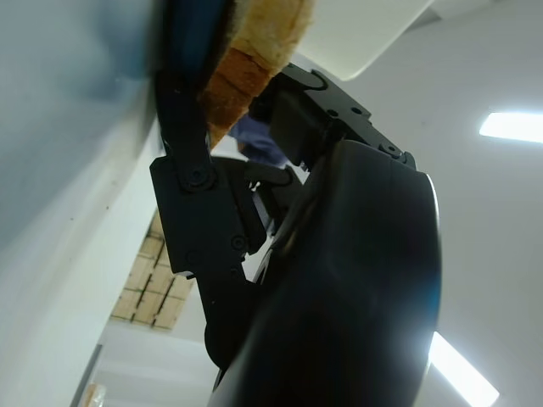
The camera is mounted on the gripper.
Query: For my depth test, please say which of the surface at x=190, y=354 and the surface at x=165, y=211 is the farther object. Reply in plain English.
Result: The surface at x=190, y=354, I'd say.
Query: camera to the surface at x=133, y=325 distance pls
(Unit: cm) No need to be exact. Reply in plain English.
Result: 322 cm.
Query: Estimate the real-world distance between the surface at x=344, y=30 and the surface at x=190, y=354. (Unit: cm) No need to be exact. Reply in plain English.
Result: That's roughly 396 cm.
